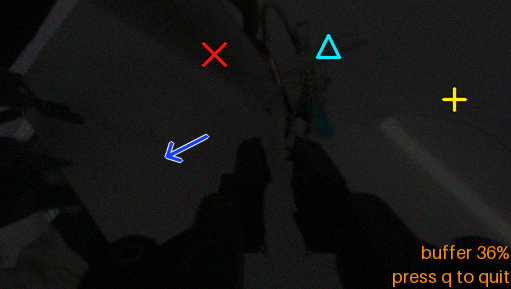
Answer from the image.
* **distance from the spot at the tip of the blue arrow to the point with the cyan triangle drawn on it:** 25.1 cm
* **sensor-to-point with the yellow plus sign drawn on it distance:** 22.7 cm
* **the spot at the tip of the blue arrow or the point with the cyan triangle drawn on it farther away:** the spot at the tip of the blue arrow
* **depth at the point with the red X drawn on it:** 8.5 cm
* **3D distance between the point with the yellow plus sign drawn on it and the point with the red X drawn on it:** 23.6 cm
